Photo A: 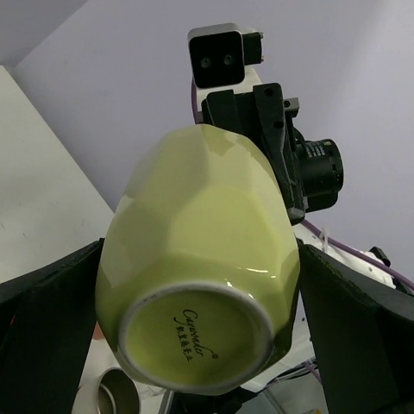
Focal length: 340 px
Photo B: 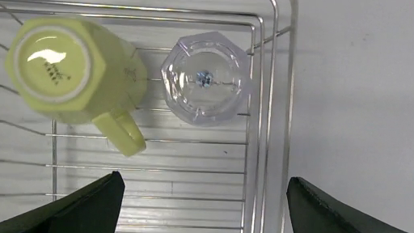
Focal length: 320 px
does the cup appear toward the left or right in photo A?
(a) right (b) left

b

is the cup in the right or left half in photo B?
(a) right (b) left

b

